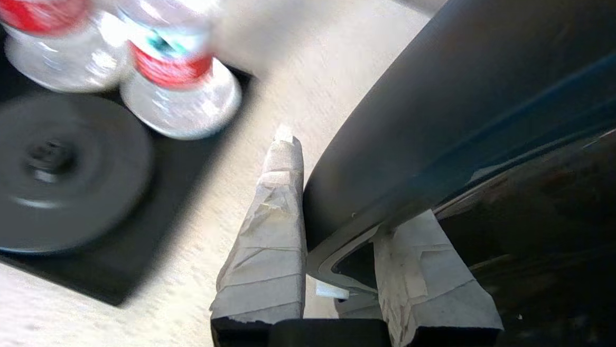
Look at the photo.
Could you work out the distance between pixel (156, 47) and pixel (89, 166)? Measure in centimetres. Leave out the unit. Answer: 11.3
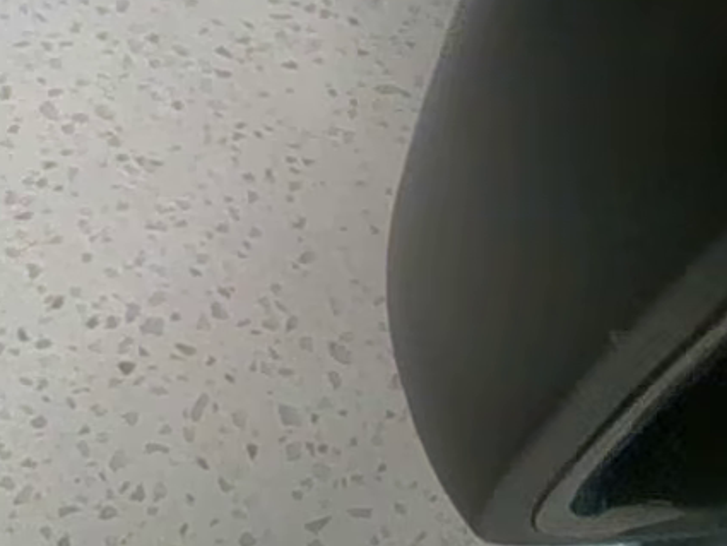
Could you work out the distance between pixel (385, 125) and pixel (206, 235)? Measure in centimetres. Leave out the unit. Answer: 4.8
